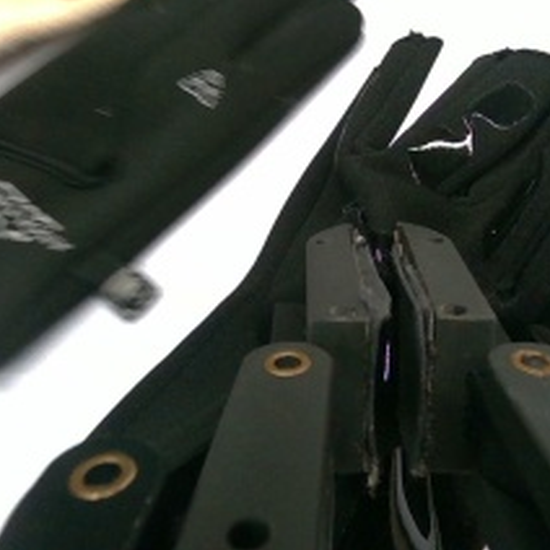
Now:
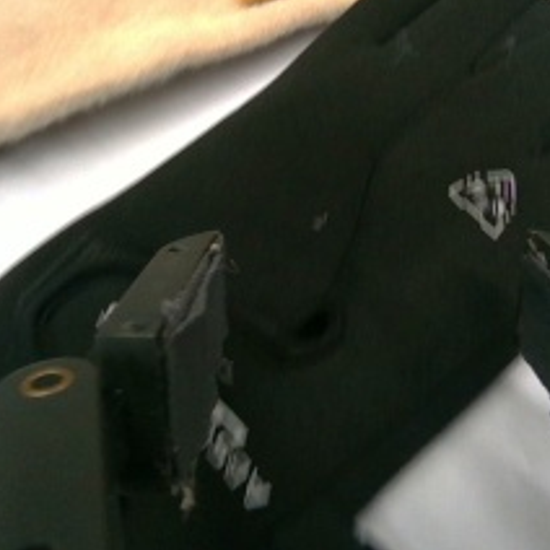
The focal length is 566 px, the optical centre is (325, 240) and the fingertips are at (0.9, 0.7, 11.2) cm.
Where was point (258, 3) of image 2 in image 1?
out of view
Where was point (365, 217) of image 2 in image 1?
[130, 104]
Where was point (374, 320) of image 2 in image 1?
[136, 160]
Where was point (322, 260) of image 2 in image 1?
[105, 131]
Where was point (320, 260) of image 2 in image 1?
[104, 132]
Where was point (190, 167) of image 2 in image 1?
[21, 86]
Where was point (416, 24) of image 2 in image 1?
out of view
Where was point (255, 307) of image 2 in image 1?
[62, 159]
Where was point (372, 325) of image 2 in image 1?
[135, 163]
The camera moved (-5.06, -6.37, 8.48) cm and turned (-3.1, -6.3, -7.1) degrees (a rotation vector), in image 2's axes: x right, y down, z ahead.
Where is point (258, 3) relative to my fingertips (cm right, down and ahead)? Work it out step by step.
Same point in image 1: out of view, so can't triangulate
Estimated depth ≈ 17.3 cm
Right of the camera = (x - centre x) × depth / focal length = (258 - 325) × 17.3 / 566 = -2.0 cm
Down from the camera = (y - centre y) × depth / focal length = (3 - 240) × 17.3 / 566 = -7.2 cm
From the fingertips = (right, down, depth) - fingertips = (-2.0, -7.2, 17.3) - (0.9, 0.7, 11.2) = (-2.9, -7.9, 6.1) cm
If I closed now, would that point be between the fingertips? no
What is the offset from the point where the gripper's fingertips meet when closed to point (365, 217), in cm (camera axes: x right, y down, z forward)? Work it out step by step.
Same point in image 1: (130, 104)
Lens distortion: small
With the camera's turn undone = (130, 104) rotated by (3.1, 6.3, 7.1) degrees = (214, 57)
Disparity in y = 57 - 217 = -160 px
Pixels from centre = 57 - 240 = -183 px
Depth = (focal length × move down - pixels from centre × move ahead) / disparity = (566 × (-6.37) - (-183) × 8.48) / (-160) = (-3605.42 - (-1551.84)) / (-160) = -2053.58 / (-160) = 12.8 cm
Right of the camera = (x - centre x) × depth / focal length = (365 - 325) × 12.8 / 566 = 0.9 cm
Down from the camera = (y - centre y) × depth / focal length = (217 - 240) × 12.8 / 566 = -0.5 cm
From the fingertips = (right, down, depth) - fingertips = (0.9, -0.5, 12.8) - (0.9, 0.7, 11.2) = (0.0, -1.2, 1.6) cm
If I closed now, would that point be between the fingertips? no
